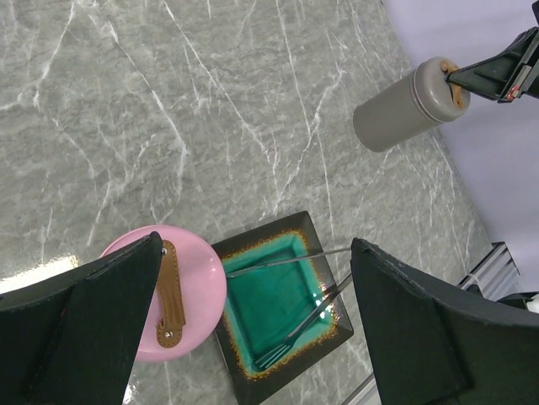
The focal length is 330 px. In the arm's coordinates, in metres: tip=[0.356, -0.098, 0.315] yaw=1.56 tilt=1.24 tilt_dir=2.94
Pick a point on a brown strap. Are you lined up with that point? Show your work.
Brown strap: pixel (168, 292)
Going straight down, the gripper lands at: (180, 271)
Error right in the picture ≈ -0.009 m
Error up in the picture ≈ -0.016 m
Picture right, in the arm's axes = (cos(yaw), sin(yaw)) = (cos(1.56), sin(1.56)) = (0.011, 1.000)
Picture up, in the arm's axes = (-sin(yaw), cos(yaw)) = (-1.000, 0.011)
Move = error right · picture right + error up · picture up = -0.009 · (0.011, 1.000) + (-0.016) · (-1.000, 0.011) = (0.016, -0.009) m
Target = tip + move = (0.356, -0.098) + (0.016, -0.009) = (0.372, -0.107) m
Length of the move = √(0.016² + (-0.009)²) = 0.018 m
Lined up (within 0.02 m)? 0.018 < 0.02, so yes
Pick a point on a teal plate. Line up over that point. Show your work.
Teal plate: pixel (253, 321)
Going straight down, the gripper lands at: (180, 271)
Error right in the picture ≈ 0.141 m
Error up in the picture ≈ -0.042 m
Picture right, in the arm's axes = (cos(yaw), sin(yaw)) = (cos(1.56), sin(1.56)) = (0.011, 1.000)
Picture up, in the arm's axes = (-sin(yaw), cos(yaw)) = (-1.000, 0.011)
Move = error right · picture right + error up · picture up = 0.141 · (0.011, 1.000) + (-0.042) · (-1.000, 0.011) = (0.044, 0.141) m
Target = tip + move = (0.356, -0.098) + (0.044, 0.141) = (0.400, 0.043) m
Length of the move = √(0.044² + 0.141²) = 0.148 m
Already lined up (within 0.02 m)? 0.148 ≥ 0.02, so no
